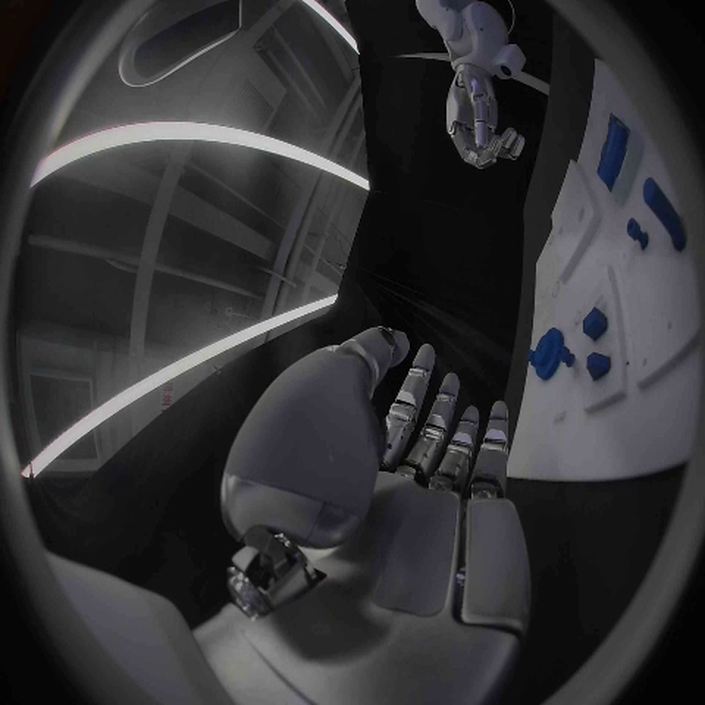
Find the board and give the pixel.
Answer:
(616, 397)

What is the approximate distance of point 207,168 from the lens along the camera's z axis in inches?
57.69

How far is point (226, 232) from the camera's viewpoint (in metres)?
1.92

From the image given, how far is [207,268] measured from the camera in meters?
1.91
